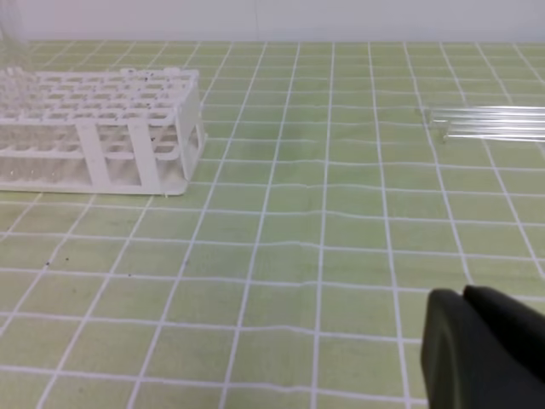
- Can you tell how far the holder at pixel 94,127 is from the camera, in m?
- 0.394 m
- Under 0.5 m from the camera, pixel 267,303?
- yes
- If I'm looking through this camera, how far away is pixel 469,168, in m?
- 0.449 m
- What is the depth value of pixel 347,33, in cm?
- 74.2 cm
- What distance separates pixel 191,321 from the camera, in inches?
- 12.5 in
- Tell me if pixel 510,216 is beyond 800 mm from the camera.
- no
